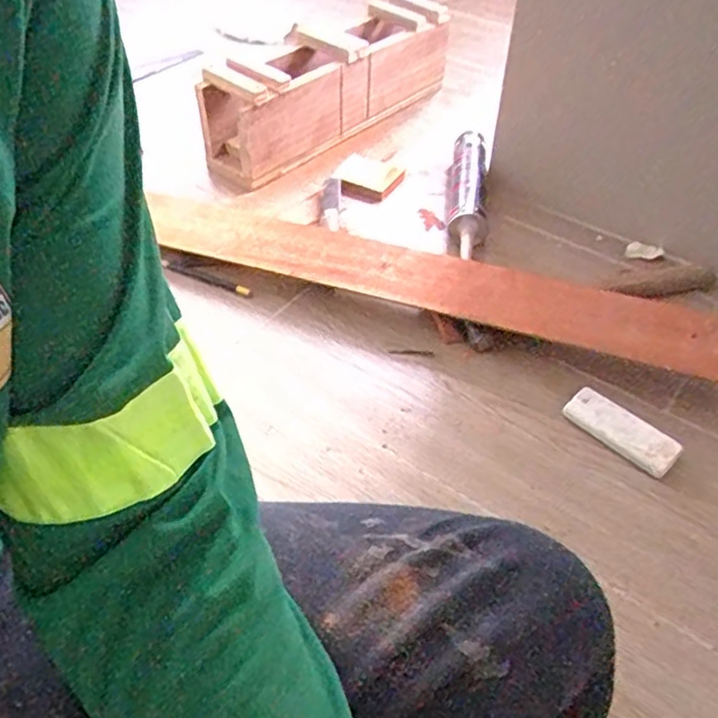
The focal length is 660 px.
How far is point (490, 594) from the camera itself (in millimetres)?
354

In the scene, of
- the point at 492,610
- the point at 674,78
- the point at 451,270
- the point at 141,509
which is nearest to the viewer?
the point at 141,509

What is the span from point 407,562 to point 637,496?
309 mm

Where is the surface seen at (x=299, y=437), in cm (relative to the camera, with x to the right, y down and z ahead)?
(-5.6, 7.5, 62.8)

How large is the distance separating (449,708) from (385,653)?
40 mm

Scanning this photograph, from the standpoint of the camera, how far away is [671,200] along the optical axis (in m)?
0.725

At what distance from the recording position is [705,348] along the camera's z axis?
0.646 meters

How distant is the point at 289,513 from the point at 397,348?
32.7cm

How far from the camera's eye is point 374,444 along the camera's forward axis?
619mm

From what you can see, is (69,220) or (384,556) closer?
(69,220)

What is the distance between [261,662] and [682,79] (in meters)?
0.515

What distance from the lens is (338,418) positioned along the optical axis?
2.099 feet

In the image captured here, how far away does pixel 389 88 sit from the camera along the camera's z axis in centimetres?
103.5

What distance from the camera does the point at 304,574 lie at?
37.1 cm

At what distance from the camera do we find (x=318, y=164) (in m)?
0.968

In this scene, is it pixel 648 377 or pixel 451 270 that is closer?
pixel 648 377

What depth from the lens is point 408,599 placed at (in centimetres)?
35.5

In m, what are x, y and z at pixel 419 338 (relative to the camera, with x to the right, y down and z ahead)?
(0.065, -0.022, 0.707)

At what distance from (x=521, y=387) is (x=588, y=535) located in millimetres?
164

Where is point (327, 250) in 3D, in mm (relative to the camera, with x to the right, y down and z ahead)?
(-36, -125, 762)

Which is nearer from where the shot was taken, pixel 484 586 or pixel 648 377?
pixel 484 586

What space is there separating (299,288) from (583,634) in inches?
19.44

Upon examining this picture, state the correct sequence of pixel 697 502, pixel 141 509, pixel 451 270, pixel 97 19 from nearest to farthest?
pixel 97 19
pixel 141 509
pixel 697 502
pixel 451 270
